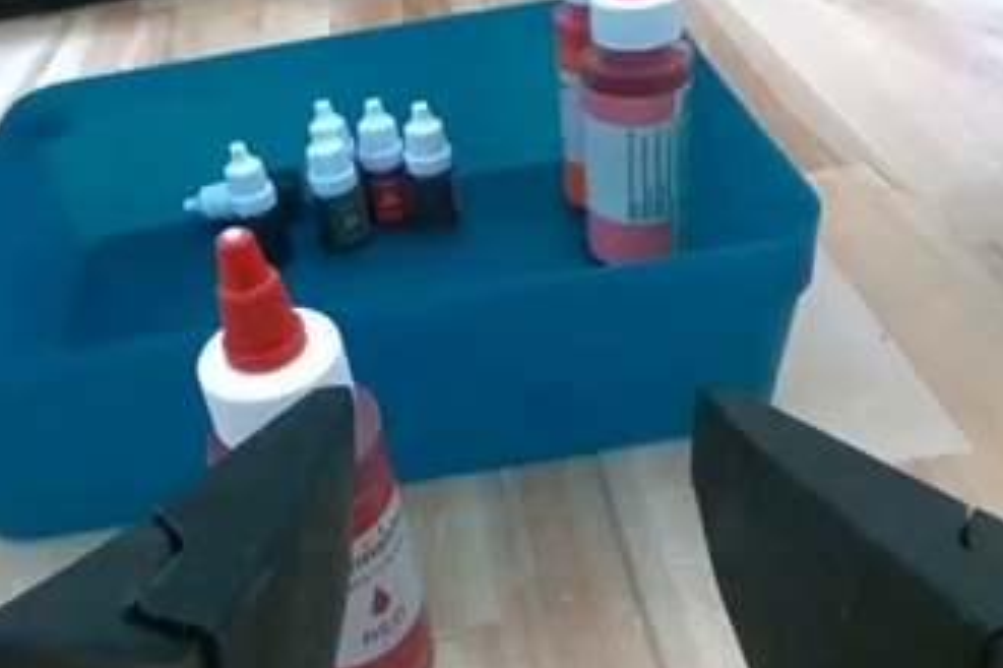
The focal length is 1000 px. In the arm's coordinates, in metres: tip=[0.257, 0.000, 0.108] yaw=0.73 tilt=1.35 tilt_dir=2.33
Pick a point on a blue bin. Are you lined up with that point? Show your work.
Blue bin: at (538, 355)
Going straight down, the gripper lands: below the picture
Offset right in the picture ≈ 0.008 m
Offset up in the picture ≈ 0.117 m
Picture right, in the arm's axes = (cos(yaw), sin(yaw)) = (cos(0.73), sin(0.73)) = (0.745, 0.667)
Picture up, in the arm's axes = (-sin(yaw), cos(yaw)) = (-0.667, 0.745)
Move = offset right * picture right + offset up * picture up = 0.008 * (0.745, 0.667) + 0.117 * (-0.667, 0.745) = (-0.072, 0.093) m
New position = tip + move = (0.257, 0.000) + (-0.072, 0.093) = (0.185, 0.093) m
Distance to move = sqrt((-0.072)^2 + 0.093^2) = 0.118 m
Lined up (within 0.02 m)? 0.118 >= 0.02, so no
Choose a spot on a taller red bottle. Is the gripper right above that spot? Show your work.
Taller red bottle: at (275, 355)
Going straight down, the gripper lands: below the picture
Offset right in the picture ≈ -0.041 m
Offset up in the picture ≈ 0.056 m
Picture right, in the arm's axes = (cos(yaw), sin(yaw)) = (cos(0.73), sin(0.73)) = (0.745, 0.667)
Picture up, in the arm's axes = (-sin(yaw), cos(yaw)) = (-0.667, 0.745)
Move = offset right * picture right + offset up * picture up = -0.041 * (0.745, 0.667) + 0.056 * (-0.667, 0.745) = (-0.068, 0.014) m
New position = tip + move = (0.257, 0.000) + (-0.068, 0.014) = (0.189, 0.014) m
Distance to move = sqrt((-0.068)^2 + 0.014^2) = 0.069 m
Lined up (within 0.02 m)? 0.069 >= 0.02, so no
